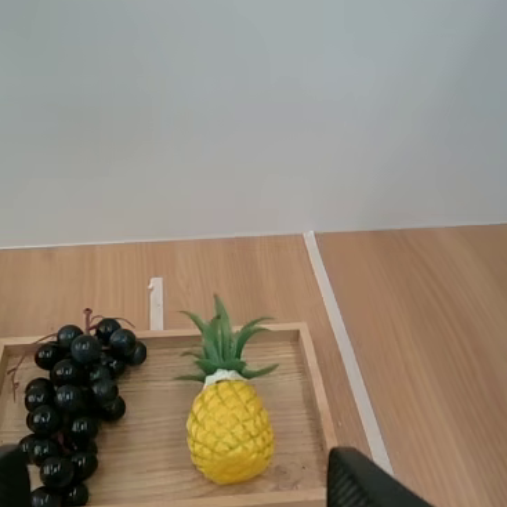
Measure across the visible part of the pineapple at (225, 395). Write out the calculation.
Physical size ≈ 11.8 cm
Edges: (222, 482), (228, 317)
Size in the image = √((228 - 222)² + (482 - 317)²) = 165 px
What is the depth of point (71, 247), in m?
0.556
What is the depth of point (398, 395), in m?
0.437
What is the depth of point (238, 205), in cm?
54.7
